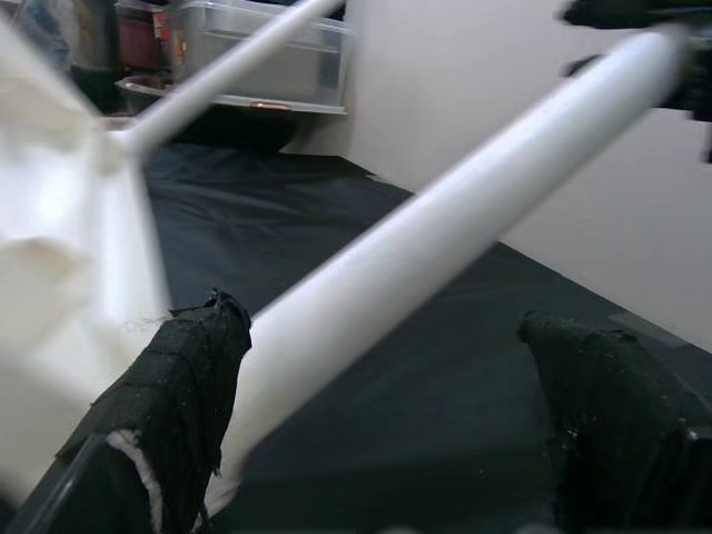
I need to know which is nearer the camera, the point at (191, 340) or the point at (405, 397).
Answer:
point at (191, 340)
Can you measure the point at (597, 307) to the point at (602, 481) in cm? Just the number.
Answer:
45.0
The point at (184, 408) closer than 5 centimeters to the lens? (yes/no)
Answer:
No.
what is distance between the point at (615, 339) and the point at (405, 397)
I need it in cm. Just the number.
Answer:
21.0
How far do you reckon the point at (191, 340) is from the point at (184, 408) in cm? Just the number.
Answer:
1.2
